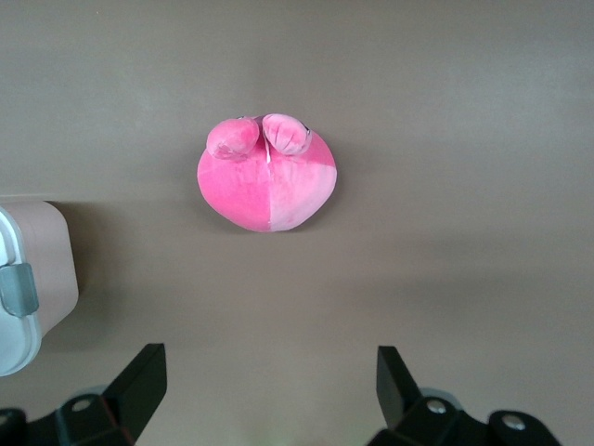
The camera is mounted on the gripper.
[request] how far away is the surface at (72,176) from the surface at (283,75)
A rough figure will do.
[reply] Approx. 14 in.
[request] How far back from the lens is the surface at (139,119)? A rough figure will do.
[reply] Approx. 22 in.
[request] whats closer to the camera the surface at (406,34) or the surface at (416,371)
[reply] The surface at (406,34).
